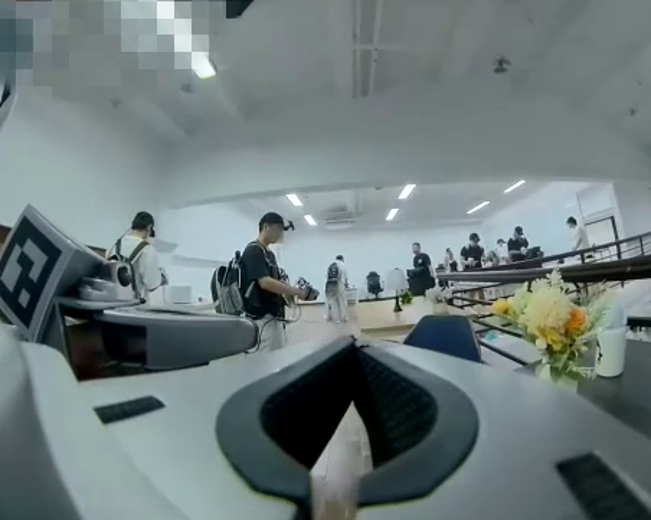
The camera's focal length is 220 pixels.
More than 6 metres between the camera and the spot at x=216, y=146? True or false?
false

What depth would a depth sensor at the camera report for the spot at x=218, y=98? (Unit: metres) Number only.
2.05

Which object has the greater depth, the spot at x=422, y=157 or the spot at x=414, y=232?
spot at x=414, y=232

